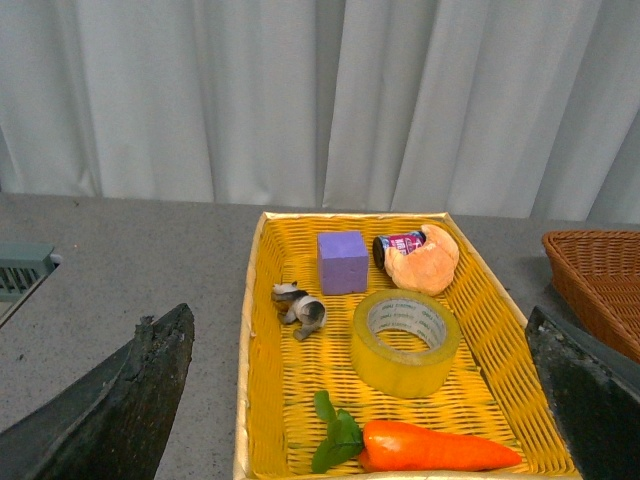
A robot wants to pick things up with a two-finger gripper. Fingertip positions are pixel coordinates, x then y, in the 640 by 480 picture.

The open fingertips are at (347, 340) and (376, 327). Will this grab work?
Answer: No

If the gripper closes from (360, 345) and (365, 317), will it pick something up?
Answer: No

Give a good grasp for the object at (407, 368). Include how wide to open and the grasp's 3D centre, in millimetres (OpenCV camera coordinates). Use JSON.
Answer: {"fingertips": [[344, 332], [380, 335]], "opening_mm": 40, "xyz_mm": [47, 96, 435]}

